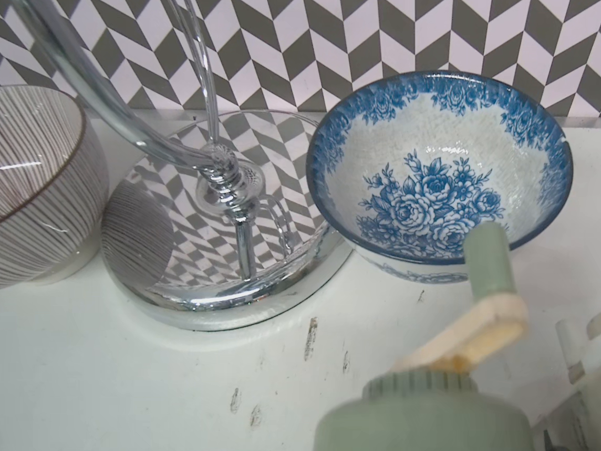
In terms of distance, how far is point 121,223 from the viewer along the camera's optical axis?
0.219 meters

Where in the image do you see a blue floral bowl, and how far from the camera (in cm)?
(438, 172), 20.3 cm

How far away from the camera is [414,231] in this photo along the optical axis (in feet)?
0.628

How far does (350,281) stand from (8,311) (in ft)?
0.605

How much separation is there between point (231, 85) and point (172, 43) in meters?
0.044

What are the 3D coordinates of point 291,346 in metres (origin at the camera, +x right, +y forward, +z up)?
(-0.003, 0.178, -0.057)

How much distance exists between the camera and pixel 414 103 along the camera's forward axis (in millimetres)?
199

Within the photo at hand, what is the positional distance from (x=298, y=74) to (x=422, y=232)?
157 mm

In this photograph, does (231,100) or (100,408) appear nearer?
(100,408)

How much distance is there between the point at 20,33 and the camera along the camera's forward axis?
0.320 metres

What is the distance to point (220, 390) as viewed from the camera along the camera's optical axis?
0.172m

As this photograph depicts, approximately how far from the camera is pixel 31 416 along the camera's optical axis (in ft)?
0.607

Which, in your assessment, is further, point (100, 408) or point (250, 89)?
point (250, 89)

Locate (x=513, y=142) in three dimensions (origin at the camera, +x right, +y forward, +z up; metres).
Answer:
(0.115, 0.177, 0.042)

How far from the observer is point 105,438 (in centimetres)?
17.1

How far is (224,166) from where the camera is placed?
0.203 metres

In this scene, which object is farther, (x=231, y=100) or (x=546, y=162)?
(x=231, y=100)
